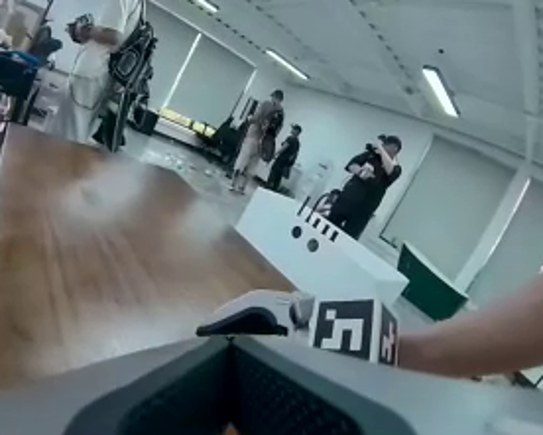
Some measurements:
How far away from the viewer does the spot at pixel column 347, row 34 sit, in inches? ~142.3 in
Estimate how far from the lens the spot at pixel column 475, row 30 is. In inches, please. ~90.8 in
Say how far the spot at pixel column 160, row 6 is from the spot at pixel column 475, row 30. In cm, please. ~444.4 cm
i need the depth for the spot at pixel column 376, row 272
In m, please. ~2.220 m
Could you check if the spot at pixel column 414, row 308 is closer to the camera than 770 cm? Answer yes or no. yes
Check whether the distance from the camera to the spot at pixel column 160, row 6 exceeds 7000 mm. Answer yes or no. no
